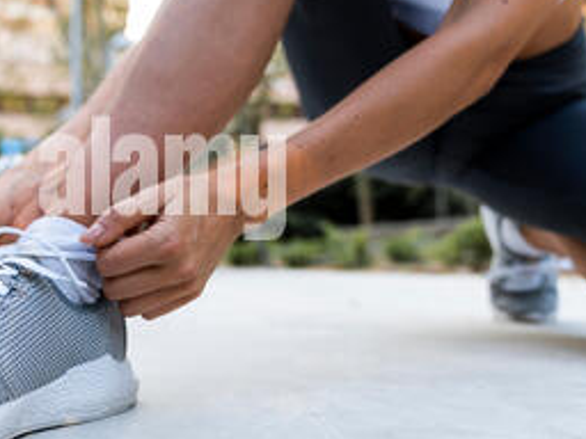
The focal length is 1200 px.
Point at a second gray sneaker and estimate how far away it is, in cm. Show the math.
Location: (520, 277)
Opposite edges: (481, 206), (543, 321)
Apparent size = √((543 - 481)² + (321 - 206)²) = 131 px
True size ≈ 17.3 cm
Distance from the camera = focal length · true size / apparent size = 1200 · 17.3 / 131 = 158.5 cm
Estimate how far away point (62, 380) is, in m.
0.802
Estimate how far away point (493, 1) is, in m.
0.857
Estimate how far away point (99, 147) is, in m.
0.890
